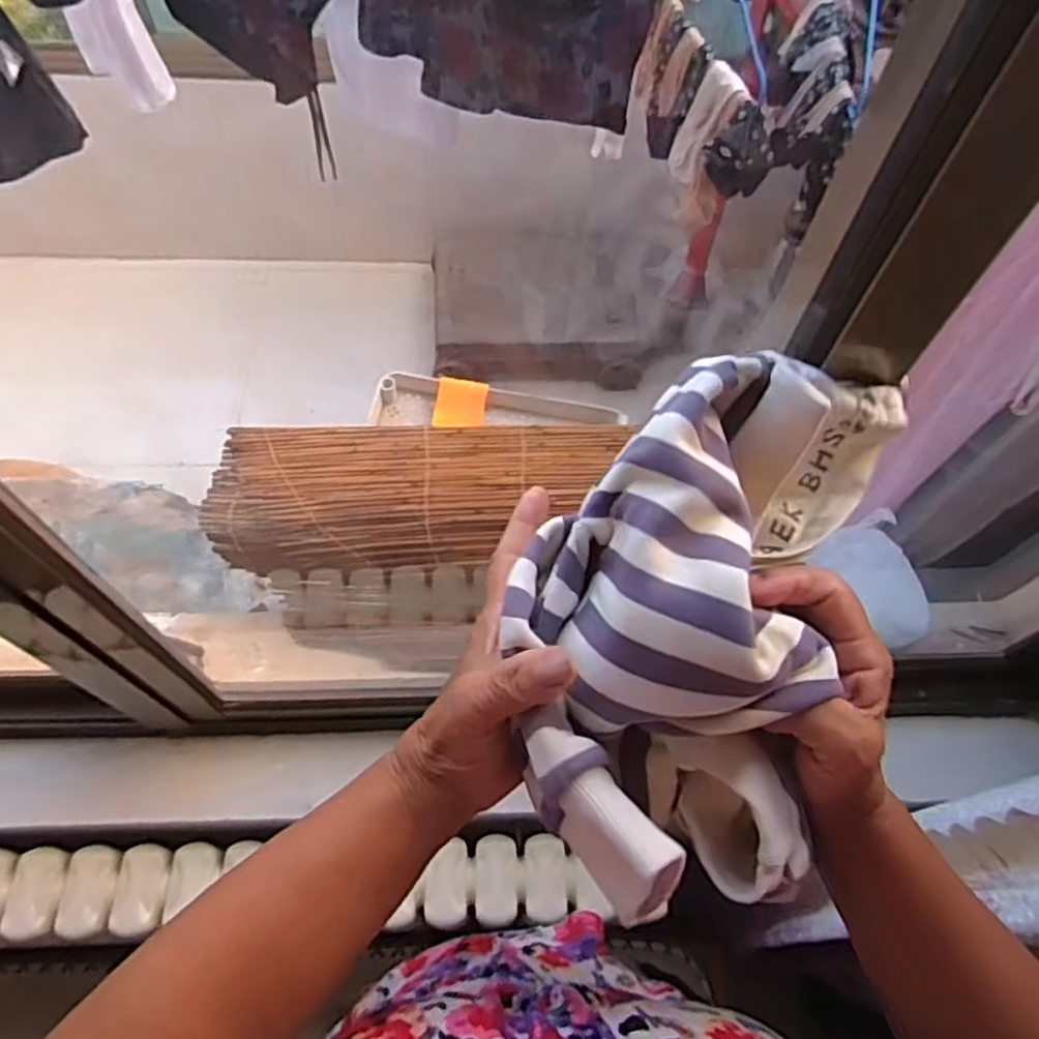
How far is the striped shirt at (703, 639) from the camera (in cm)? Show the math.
Opposite edges: (743, 353), (620, 925)
Actual size ~ 26.0 cm
Apparent size = sqrt((743 - 620)**2 + (925 - 353)**2) = 585 px
Focal length ~ 720 px
Depth = focal length * actual size / apparent size = 720 * 26.0 / 585 = 32.0 cm
